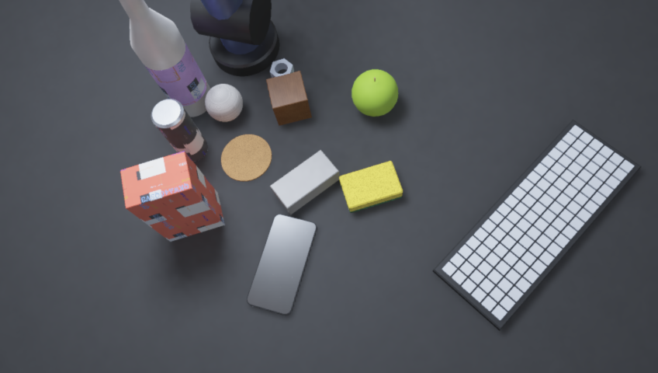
Q1. How far from the camera would you say the cube at column 289, row 98 is (metres)? Round it. Leave out the unit.
A1. 0.89

Q2. What depth would a depth sensor at the camera report for the phone at column 282, row 264 (metres)? Round it. Leave out the unit.
A2. 0.84

Q3. The can at column 179, row 129 closer than 0.6 metres to the lens? (yes/no)
A3. No

Q4. Can you measure the can at column 179, row 129 to the cube at column 289, row 98 (metres)? Round it. Leave out the unit.
A4. 0.19

Q5. Could you estimate how far the nut at column 281, row 66 is from the camera (metres)? Round it. Leave out the unit.
A5. 0.98

Q6. What's the z-distance of the spot at column 300, row 273 from the camera (metres)? Round it. Leave out the unit.
A6. 0.83

